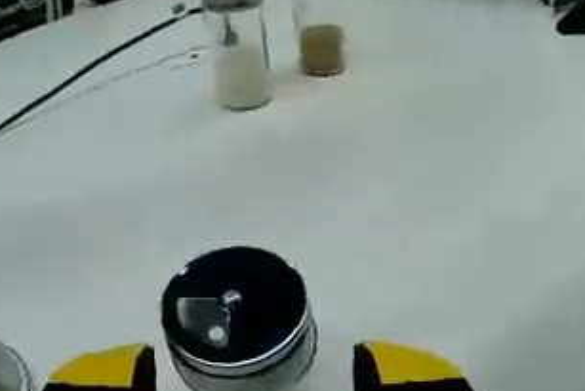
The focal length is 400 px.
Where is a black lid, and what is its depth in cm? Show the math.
Position in the image: (269, 309)
Opposite edges: (162, 305), (305, 305)
Size in the image = 305 − 162 = 143 px
Actual size ≈ 4.0 cm
Depth = focal length × actual size ÷ size in the image = 400 × 4.0 ÷ 143 = 11.2 cm
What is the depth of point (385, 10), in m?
0.62
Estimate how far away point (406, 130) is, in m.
0.33
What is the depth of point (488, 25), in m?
0.55
